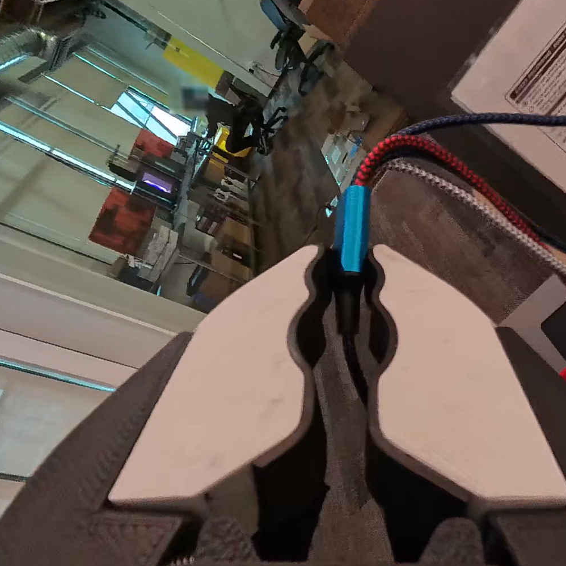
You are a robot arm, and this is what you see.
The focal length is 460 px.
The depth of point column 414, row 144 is 5 inches.
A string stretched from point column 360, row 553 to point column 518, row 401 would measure 85 inches.
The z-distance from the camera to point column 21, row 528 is 3 inches.
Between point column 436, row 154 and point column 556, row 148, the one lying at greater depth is point column 556, row 148.
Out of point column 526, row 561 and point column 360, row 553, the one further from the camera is point column 360, row 553.
